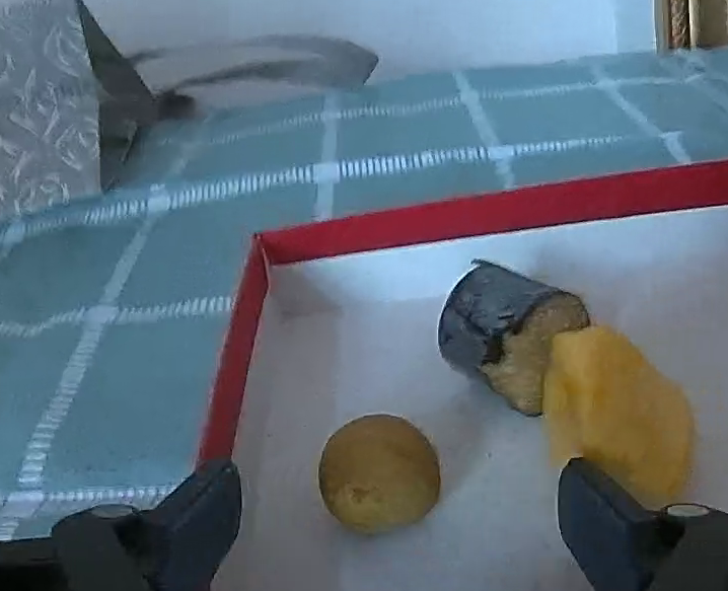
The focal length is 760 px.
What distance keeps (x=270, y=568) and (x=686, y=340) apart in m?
0.14

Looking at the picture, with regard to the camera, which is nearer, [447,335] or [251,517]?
[251,517]

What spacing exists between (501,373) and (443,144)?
23.6 centimetres

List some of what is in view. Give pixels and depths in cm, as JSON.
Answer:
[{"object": "brown fruit", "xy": [379, 473], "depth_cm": 17.2}]

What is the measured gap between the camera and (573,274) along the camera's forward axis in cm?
26.8

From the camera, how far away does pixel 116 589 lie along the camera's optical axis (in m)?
0.08

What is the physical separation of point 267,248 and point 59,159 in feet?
0.64

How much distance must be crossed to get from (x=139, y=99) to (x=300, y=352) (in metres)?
0.31

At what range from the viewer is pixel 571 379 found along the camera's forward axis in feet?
0.58

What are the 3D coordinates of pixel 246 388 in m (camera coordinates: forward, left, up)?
(0.215, 0.034, -0.027)

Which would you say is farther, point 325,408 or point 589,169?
point 589,169

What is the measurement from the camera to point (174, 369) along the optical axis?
0.27m

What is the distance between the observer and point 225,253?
33.4 centimetres

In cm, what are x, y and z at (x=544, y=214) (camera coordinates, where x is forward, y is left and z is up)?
(26.7, -6.5, 2.9)

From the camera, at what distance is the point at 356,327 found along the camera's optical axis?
26.1cm

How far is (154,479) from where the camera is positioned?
216 millimetres

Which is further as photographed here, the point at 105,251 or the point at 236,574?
the point at 105,251

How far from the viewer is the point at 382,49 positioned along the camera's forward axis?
0.69 metres
